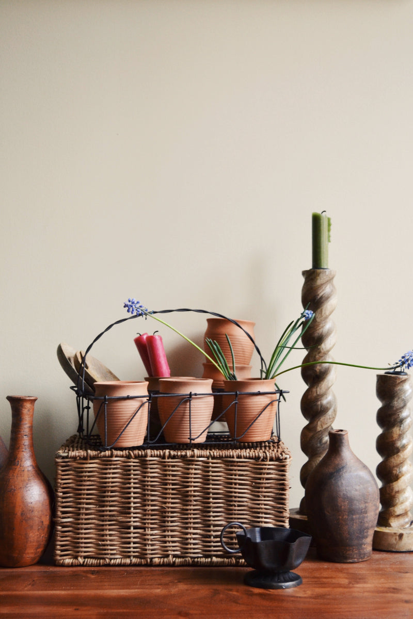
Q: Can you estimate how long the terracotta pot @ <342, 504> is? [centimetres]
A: about 18.3 cm
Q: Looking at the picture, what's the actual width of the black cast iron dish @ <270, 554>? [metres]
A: about 0.105 m
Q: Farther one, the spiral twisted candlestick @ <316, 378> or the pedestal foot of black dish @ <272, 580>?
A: the spiral twisted candlestick
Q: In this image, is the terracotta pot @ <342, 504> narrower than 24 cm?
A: yes
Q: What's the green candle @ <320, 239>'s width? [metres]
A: about 0.026 m
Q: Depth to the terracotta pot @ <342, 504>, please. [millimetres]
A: about 1104 mm
